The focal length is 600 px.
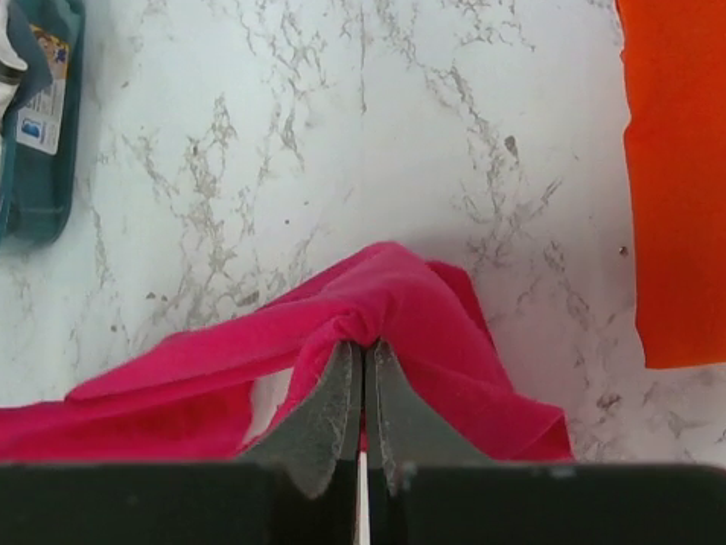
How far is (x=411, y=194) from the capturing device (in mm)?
407

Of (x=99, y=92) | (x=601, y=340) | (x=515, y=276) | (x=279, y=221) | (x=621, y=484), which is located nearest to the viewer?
(x=621, y=484)

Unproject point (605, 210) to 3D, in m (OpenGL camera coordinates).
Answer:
(0.137, 0.035, -0.334)

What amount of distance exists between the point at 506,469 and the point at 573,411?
326 mm

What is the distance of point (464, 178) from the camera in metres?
0.386

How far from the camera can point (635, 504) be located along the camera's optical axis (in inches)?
1.26

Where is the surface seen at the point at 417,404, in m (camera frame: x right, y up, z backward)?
(0.009, -0.022, -0.100)

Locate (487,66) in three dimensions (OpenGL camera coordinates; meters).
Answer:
(0.081, 0.134, -0.384)

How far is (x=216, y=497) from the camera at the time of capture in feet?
0.108

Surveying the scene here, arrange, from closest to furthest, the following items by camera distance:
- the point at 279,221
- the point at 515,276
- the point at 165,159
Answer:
the point at 515,276, the point at 279,221, the point at 165,159

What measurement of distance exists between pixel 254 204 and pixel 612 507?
1.553ft

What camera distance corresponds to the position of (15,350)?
682 mm

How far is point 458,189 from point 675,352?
17.1cm

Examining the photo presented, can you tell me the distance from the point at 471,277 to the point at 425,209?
2.28 inches

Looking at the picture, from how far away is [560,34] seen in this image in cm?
35.9

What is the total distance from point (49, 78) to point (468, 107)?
419mm

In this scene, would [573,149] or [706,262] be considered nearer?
[706,262]

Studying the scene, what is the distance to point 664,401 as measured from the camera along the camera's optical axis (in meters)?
0.307

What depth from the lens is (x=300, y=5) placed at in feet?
1.589

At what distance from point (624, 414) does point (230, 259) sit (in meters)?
0.323

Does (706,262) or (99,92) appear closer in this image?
(706,262)

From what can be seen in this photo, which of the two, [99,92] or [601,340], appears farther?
[99,92]

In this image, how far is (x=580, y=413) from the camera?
1.084ft
